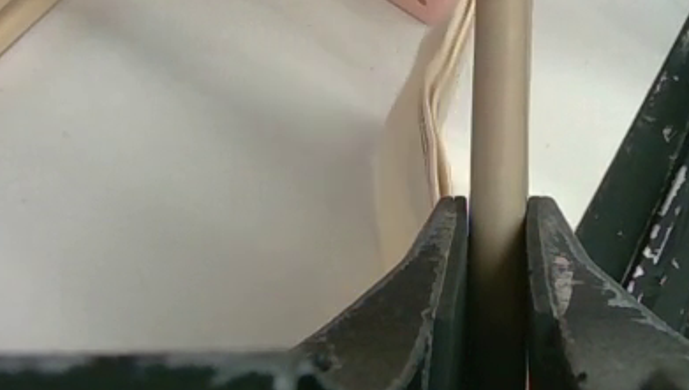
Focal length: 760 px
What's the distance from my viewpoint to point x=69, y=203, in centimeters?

45.5

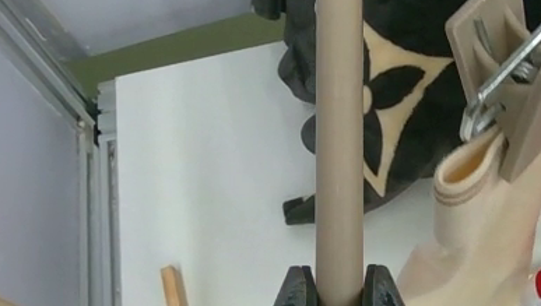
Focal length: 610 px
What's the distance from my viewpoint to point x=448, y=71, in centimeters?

49.0

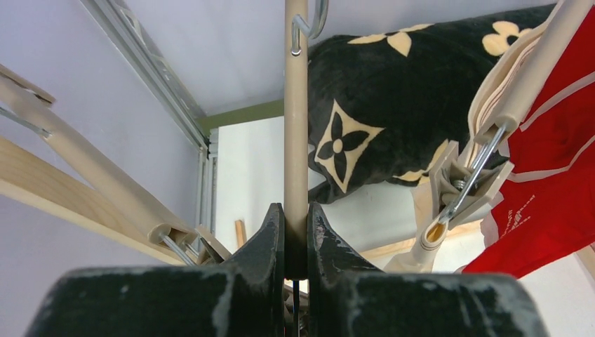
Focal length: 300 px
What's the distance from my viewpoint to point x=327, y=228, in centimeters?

10.9

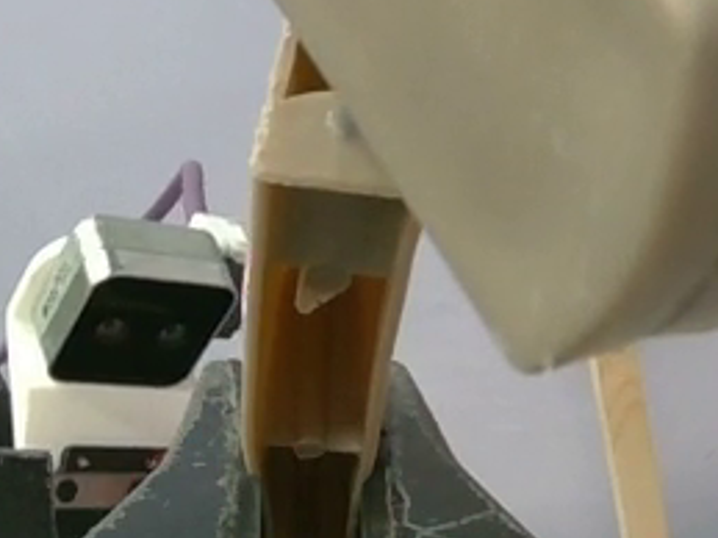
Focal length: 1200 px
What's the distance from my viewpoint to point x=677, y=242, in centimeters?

6.1

